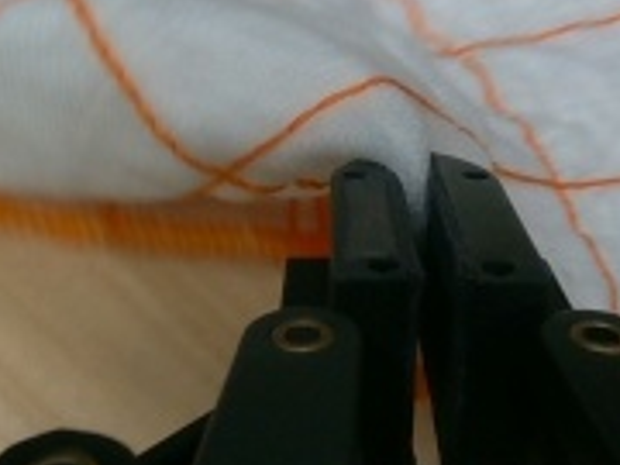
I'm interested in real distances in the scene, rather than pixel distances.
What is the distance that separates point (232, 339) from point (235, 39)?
0.185 ft

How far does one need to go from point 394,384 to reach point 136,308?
0.076m

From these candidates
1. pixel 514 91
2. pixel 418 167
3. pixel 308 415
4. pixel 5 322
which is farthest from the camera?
pixel 514 91

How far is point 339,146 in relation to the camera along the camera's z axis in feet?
0.405

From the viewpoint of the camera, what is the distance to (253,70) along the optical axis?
5.27 inches

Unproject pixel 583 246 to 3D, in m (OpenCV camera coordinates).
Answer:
(0.057, 0.003, 0.155)

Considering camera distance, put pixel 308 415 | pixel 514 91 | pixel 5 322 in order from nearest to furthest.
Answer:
pixel 308 415 → pixel 5 322 → pixel 514 91

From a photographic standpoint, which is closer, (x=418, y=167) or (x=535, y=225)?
(x=418, y=167)

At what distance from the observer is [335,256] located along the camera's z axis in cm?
8.3

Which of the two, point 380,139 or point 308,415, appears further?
point 380,139

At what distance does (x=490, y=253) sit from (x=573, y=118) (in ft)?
0.338

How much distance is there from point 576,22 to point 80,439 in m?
0.165

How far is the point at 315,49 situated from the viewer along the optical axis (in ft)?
0.447

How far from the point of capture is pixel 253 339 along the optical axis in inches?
2.83

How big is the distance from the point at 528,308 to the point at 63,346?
3.68 inches

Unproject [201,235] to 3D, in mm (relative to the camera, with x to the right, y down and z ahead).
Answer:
(-21, 0, 147)

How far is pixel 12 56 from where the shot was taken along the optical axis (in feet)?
0.473

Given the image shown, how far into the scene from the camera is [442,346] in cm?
8.5

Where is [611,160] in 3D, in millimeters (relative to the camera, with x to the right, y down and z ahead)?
(68, -16, 166)

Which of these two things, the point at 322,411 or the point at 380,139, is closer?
the point at 322,411

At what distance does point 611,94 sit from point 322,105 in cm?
8.6

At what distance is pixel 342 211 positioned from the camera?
0.092 m

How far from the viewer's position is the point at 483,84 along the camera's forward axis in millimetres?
173
